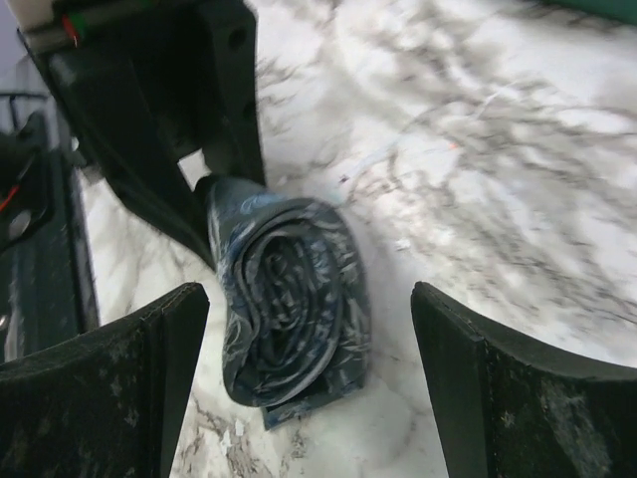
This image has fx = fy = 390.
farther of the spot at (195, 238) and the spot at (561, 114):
The spot at (561, 114).
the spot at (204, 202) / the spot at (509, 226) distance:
0.150 meters.
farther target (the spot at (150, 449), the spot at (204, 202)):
The spot at (204, 202).
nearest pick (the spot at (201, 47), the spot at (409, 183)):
The spot at (201, 47).
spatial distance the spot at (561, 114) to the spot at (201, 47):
0.186 meters.
